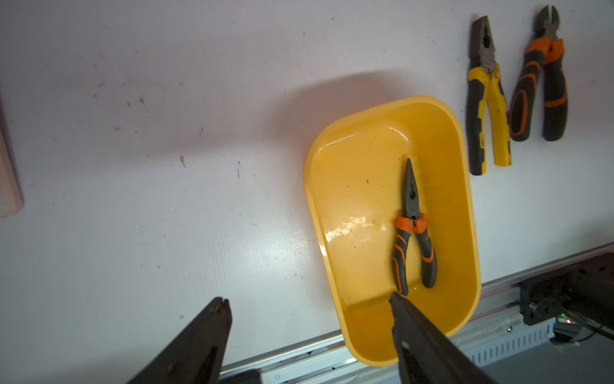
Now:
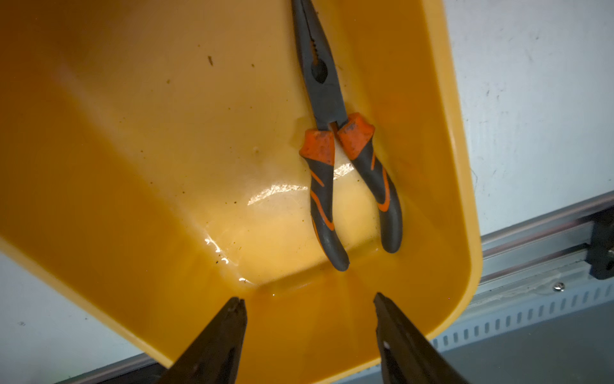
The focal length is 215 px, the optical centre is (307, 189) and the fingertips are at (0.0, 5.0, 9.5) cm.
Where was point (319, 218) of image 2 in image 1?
[399, 261]
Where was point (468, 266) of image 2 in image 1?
[474, 297]
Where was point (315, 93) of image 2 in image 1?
[409, 202]
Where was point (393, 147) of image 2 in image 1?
[437, 231]
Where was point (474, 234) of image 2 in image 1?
[479, 278]
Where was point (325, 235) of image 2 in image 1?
[402, 270]
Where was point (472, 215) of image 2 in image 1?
[478, 268]
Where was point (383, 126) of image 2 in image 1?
[432, 221]
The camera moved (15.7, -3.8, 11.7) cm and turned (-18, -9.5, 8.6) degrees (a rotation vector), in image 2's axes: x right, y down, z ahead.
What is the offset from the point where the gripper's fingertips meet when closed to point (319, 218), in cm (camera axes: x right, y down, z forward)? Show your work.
Same point in image 1: (399, 261)
Lens distortion: small
Without the rotation = (399, 261) rotated by (18, 9.5, -8.6) degrees = (445, 177)
Shift in x = 445 - 319 = 126 px
Pixels from centre = 445 - 307 = 138 px
Depth = (focal length * move right - pixels from centre * move ahead) / shift = (215 * 15.7 - 138 * 11.7) / 126 = (3375.5 - 1614.6) / 126 = 1760.9 / 126 = 14.0 cm
Right of the camera = (x - centre x) * depth / focal length = (319 - 307) * 14.0 / 215 = 0.8 cm
Down from the camera = (y - centre y) * depth / focal length = (218 - 189) * 14.0 / 215 = 1.9 cm
Offset = (right, down, depth) - fingertips = (0.8, 1.9, 14.0) - (0.0, 5.0, 9.5) = (0.8, -3.1, 4.5) cm
Is that point where the fingertips would close? no
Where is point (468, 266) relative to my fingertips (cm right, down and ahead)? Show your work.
Same point in image 1: (474, 297)
Lens distortion: small, but non-square pixels can throw off triangulation
Depth by eye: about 10.1 cm
Right of the camera: about 7.6 cm
Down from the camera: about 3.4 cm
Offset = (right, down, depth) - fingertips = (7.6, 3.4, 10.1) - (0.0, 5.0, 9.5) = (7.6, -1.6, 0.6) cm
Is that point where the fingertips would close? no
